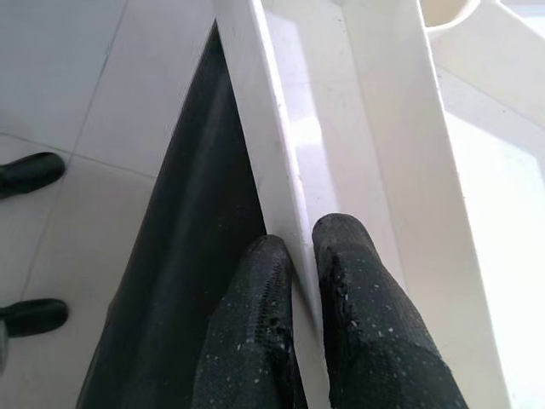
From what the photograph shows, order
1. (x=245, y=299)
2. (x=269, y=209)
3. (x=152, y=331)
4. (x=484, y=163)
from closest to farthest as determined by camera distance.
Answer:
(x=245, y=299)
(x=269, y=209)
(x=152, y=331)
(x=484, y=163)

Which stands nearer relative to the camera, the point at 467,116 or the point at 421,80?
the point at 421,80

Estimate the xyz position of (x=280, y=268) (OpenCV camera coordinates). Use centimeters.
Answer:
(0.2, 1.5, 7.6)

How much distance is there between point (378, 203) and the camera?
166mm

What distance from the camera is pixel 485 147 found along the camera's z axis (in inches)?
8.41

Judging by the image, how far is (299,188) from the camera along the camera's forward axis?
0.086 meters

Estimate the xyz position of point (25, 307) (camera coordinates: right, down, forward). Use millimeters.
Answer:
(-468, 202, 654)

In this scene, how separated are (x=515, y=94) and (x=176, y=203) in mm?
227

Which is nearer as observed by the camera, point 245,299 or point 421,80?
point 245,299

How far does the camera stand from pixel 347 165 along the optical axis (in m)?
0.163

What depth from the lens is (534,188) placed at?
228 mm

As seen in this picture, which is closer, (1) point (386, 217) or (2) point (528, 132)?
(1) point (386, 217)

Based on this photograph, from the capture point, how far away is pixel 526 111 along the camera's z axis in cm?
23.3

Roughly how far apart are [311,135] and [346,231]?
89 millimetres

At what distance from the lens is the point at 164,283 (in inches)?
5.81

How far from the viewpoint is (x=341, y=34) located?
0.177m

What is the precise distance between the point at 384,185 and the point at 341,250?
0.346 feet

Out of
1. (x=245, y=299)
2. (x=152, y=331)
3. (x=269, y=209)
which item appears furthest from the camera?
(x=152, y=331)

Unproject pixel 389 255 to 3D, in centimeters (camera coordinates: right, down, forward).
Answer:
(5.6, 2.6, 16.2)

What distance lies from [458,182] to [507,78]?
0.424 feet

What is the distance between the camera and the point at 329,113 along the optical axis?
0.166 metres

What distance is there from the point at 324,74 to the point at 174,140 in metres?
0.080

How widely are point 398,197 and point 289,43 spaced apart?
0.299 ft
